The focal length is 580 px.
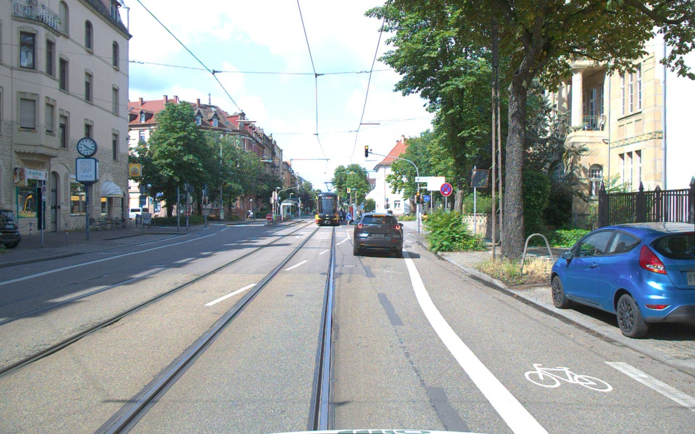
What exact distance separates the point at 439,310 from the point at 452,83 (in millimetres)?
14381

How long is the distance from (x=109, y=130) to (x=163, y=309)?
39474 mm

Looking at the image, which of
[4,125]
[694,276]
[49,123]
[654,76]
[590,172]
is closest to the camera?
[694,276]

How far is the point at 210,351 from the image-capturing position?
6.67 m

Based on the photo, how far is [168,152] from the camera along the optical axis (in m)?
63.9

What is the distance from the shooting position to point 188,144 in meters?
66.8

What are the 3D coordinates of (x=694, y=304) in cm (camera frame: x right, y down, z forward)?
(430, 110, 737)

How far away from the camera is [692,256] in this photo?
24.6 ft

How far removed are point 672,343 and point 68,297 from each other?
983cm

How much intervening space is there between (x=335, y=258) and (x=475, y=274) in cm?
580

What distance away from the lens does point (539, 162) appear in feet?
105

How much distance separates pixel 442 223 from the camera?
24.9m

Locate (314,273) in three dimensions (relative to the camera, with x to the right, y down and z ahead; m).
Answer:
(-0.99, 1.46, 14.85)

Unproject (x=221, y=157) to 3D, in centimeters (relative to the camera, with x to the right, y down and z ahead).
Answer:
(-1719, -692, 7635)

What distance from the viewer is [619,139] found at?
30437mm

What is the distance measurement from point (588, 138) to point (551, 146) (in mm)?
2158

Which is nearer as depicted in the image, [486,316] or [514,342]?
[514,342]

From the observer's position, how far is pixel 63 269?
633 inches

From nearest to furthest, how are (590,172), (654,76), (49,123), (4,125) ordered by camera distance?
(654,76), (4,125), (49,123), (590,172)

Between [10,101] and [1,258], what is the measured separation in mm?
14811

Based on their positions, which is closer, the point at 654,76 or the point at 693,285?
the point at 693,285

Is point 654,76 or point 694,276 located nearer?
point 694,276

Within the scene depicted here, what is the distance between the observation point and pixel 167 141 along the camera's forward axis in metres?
66.9
